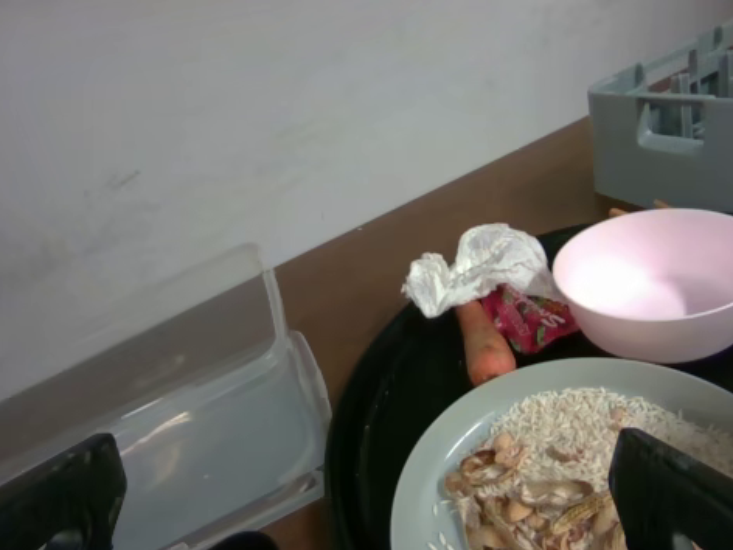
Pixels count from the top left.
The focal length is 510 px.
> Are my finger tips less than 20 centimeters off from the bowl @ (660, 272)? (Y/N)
N.
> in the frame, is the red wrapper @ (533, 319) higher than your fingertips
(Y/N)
Y.
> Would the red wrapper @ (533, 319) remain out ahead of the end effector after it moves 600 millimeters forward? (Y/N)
N.
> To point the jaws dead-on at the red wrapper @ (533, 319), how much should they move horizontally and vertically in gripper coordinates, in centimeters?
Move 11.7 centimeters right and 11.2 centimeters down.
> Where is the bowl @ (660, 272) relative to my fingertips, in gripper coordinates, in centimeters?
Shift 20.5 centimeters right, 7.9 centimeters down and 25.0 centimeters forward.
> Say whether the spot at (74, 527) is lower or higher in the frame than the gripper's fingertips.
The spot at (74, 527) is lower in the frame.
